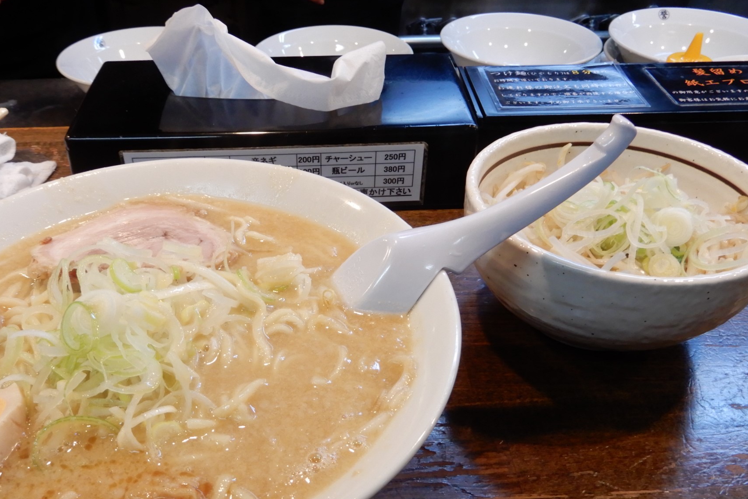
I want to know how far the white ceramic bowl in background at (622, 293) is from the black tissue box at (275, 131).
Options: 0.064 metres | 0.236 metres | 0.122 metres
0.236 metres
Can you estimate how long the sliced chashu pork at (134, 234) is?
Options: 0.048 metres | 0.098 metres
0.098 metres
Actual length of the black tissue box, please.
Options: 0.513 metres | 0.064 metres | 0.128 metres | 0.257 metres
0.257 metres
